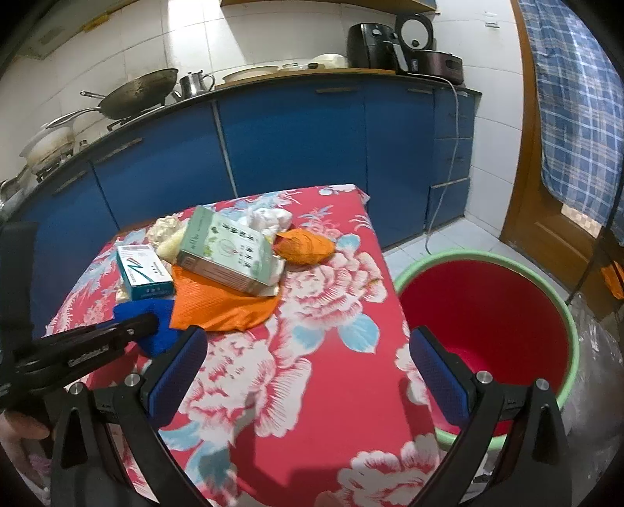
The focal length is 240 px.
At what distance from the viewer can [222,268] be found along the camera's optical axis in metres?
0.19

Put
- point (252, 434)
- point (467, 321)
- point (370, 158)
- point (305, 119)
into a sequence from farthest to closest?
1. point (370, 158)
2. point (305, 119)
3. point (467, 321)
4. point (252, 434)

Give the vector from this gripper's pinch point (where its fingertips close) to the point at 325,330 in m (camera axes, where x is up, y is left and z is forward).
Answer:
(-0.023, -0.012, 0.065)

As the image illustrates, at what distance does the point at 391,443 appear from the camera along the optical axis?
113mm

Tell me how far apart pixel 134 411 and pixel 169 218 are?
0.35 m

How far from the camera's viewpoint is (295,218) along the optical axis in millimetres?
348

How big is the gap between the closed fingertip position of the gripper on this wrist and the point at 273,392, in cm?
7.3

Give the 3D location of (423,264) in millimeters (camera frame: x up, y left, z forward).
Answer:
(-7, -139, 271)

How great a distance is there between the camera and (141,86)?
0.45 meters

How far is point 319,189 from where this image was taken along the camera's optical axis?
1.380 feet

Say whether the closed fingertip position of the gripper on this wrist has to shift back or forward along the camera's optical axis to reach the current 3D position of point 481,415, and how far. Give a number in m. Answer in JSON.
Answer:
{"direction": "back", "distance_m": 0.083}

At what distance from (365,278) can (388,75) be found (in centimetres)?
77.2

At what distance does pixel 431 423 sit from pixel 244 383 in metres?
0.14

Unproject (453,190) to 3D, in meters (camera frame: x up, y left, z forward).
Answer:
(0.370, -0.772, 1.089)

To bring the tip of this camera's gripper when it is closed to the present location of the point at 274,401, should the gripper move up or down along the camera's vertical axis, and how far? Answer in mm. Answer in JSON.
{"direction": "down", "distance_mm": 66}

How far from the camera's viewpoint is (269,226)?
0.29 m

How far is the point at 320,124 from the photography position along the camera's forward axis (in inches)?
25.65

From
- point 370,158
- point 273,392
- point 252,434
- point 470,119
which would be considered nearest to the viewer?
point 252,434

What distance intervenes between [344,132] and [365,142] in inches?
3.65

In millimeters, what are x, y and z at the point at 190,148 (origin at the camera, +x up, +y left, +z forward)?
(296, 322, 534)

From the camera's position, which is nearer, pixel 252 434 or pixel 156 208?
pixel 252 434

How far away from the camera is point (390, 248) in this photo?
111.5cm

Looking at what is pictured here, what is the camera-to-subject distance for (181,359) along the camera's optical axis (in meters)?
0.08

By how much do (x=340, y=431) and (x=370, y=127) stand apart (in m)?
0.84

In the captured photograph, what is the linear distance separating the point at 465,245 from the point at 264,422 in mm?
1272

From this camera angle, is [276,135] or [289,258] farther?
[276,135]

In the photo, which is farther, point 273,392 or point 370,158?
point 370,158
